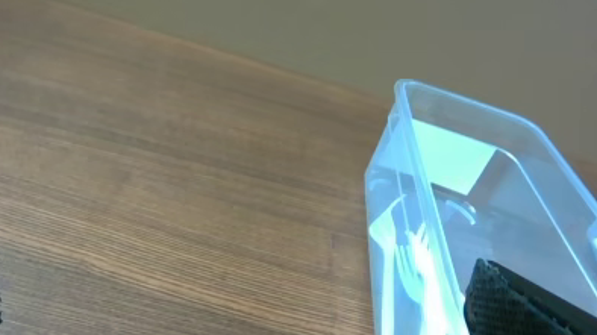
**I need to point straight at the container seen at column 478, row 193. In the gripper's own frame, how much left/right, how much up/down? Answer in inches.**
Right: 9.1 inches, then down: 8.0 inches.

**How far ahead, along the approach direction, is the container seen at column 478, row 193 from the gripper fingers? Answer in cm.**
31.4 centimetres.

